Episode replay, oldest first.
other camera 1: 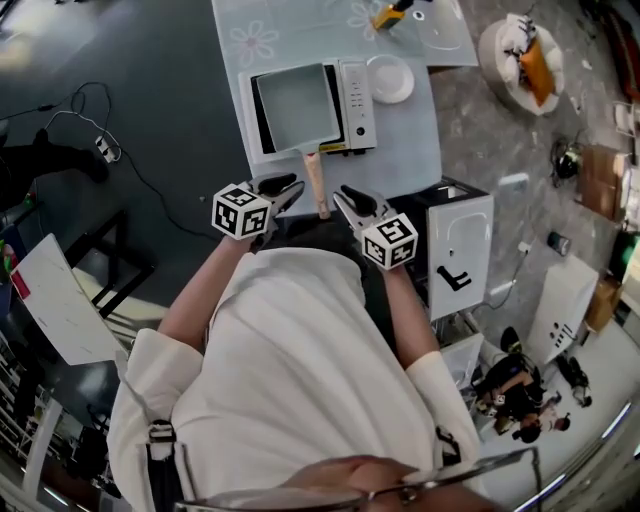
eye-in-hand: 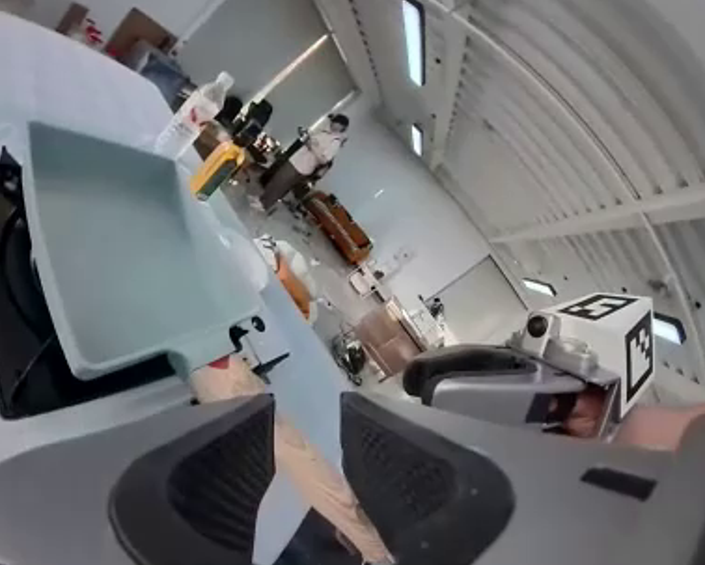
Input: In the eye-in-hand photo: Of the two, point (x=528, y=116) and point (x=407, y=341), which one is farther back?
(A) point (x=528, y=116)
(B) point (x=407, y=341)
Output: B
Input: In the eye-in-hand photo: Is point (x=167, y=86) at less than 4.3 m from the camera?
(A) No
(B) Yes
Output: B
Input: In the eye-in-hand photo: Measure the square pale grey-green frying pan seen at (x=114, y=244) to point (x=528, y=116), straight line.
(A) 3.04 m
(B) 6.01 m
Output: A
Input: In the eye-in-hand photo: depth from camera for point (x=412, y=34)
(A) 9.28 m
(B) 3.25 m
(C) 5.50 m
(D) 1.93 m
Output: D
